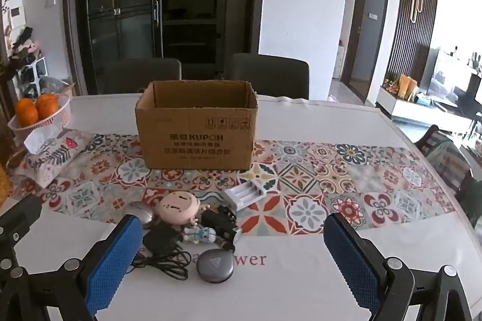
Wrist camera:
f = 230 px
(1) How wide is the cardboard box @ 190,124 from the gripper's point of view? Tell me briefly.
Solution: Width-wise, the cardboard box @ 190,124 comes in at 22 centimeters.
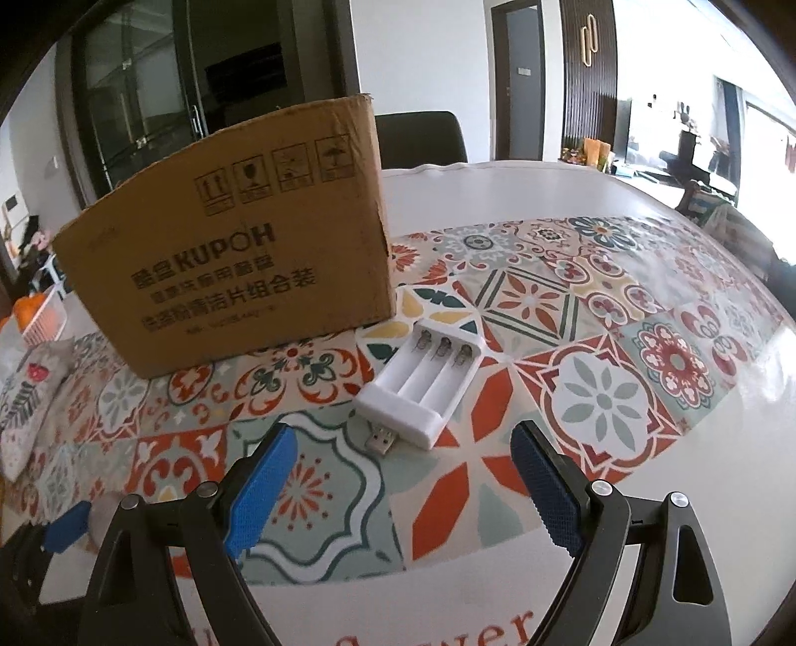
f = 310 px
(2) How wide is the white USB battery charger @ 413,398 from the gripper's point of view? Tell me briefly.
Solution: Width-wise, the white USB battery charger @ 413,398 comes in at 5 centimeters.
